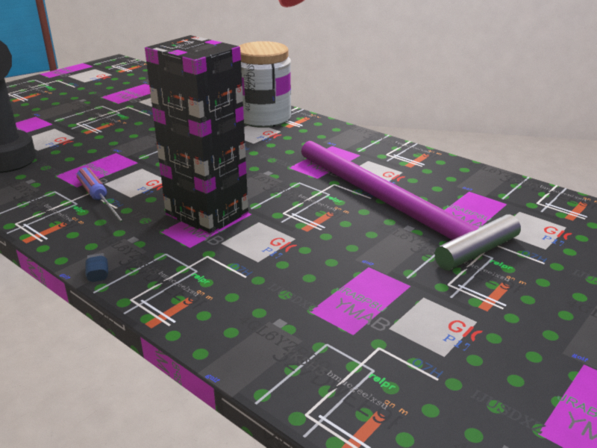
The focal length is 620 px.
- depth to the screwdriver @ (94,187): 77.4 cm
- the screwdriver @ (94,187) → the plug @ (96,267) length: 17.4 cm
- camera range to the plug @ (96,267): 63.2 cm
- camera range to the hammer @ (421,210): 72.0 cm
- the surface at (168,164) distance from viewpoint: 70.8 cm
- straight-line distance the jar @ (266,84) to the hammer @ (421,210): 35.7 cm
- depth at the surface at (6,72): 80.5 cm
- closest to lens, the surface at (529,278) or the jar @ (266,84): The surface at (529,278)
